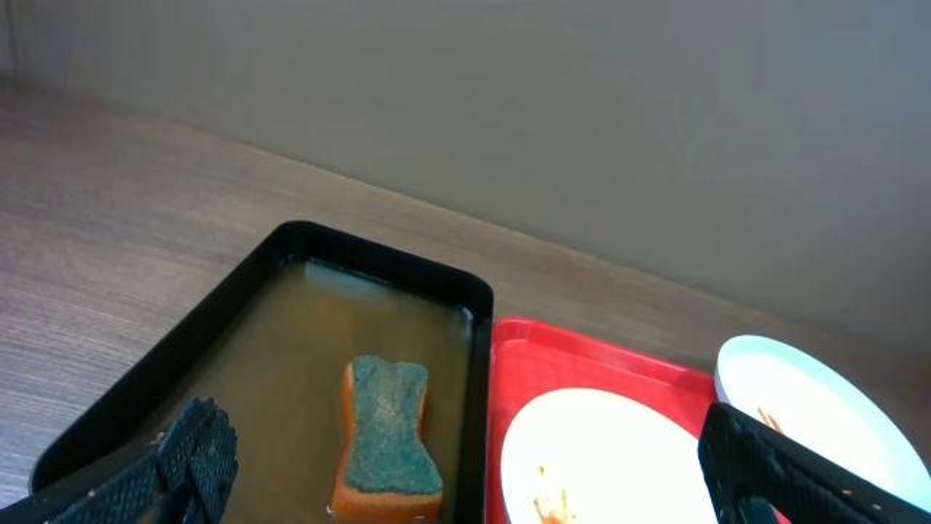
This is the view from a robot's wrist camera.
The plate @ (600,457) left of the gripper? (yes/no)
No.
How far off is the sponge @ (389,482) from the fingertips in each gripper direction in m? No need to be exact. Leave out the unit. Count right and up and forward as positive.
[-0.04, -0.13, 0.09]
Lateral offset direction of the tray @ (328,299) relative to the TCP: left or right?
left
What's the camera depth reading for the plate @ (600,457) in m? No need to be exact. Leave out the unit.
0.33
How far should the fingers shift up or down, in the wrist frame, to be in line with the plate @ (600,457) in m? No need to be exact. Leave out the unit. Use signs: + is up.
-0.19
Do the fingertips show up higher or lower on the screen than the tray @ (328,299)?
Lower.
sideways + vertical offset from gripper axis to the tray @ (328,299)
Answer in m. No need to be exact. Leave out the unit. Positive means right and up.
[-0.11, -0.12]
